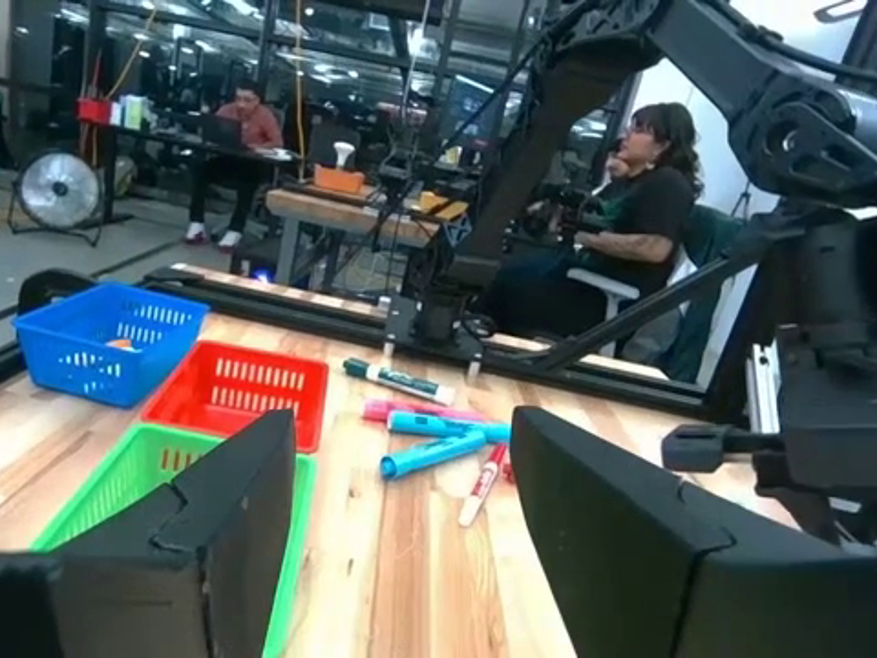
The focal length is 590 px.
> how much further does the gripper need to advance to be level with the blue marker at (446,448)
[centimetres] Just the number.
34
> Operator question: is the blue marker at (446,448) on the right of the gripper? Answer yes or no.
Yes
